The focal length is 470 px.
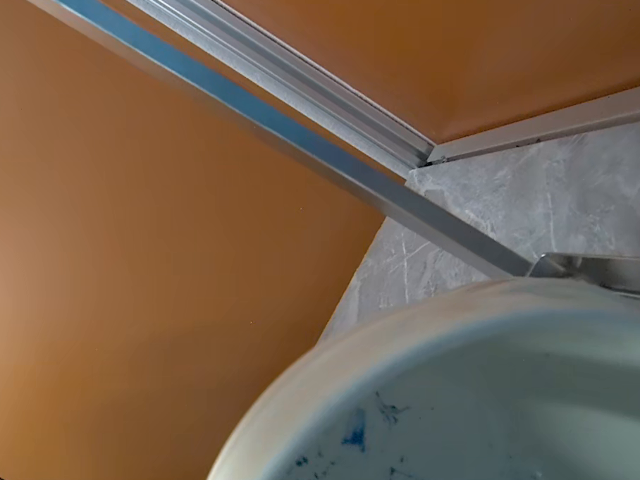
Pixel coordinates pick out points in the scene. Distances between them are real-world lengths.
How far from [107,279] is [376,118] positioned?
0.393 meters

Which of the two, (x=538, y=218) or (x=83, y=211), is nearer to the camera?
(x=538, y=218)

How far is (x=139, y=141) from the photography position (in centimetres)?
58.3

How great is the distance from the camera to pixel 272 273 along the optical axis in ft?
2.090

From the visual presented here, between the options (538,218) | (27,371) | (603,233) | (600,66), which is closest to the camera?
(603,233)

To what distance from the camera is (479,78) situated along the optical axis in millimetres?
489

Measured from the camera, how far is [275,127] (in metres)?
0.211

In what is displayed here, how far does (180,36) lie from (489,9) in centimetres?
35.8

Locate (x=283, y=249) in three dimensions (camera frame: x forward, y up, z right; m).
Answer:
(0.641, -0.013, -0.053)

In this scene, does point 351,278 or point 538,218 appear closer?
point 538,218

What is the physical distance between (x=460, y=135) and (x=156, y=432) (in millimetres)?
509

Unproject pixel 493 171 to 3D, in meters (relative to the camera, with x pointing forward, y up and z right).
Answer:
(0.467, 0.053, 0.141)

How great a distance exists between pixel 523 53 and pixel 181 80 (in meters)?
0.323

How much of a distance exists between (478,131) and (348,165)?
1.302 ft

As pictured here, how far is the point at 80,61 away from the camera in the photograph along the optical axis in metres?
0.560

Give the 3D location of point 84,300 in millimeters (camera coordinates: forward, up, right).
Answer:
(565, -72, -306)

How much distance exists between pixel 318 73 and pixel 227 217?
0.199 metres

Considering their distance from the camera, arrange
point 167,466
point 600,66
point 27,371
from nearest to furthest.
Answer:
point 600,66, point 27,371, point 167,466

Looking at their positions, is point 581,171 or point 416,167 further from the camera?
point 416,167

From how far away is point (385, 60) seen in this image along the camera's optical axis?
0.540 metres

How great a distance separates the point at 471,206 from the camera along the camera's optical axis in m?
0.466

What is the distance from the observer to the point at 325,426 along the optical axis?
72 millimetres

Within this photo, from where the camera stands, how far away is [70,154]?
1.828ft
